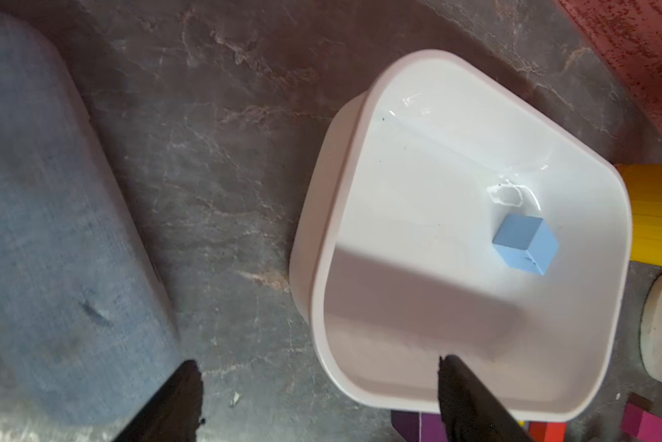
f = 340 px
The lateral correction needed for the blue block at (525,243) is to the right.
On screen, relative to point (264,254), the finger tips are lower.
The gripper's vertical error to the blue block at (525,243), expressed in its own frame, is 7 centimetres down.
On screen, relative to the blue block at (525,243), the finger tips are lower.
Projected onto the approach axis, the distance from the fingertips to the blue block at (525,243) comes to 15 centimetres.
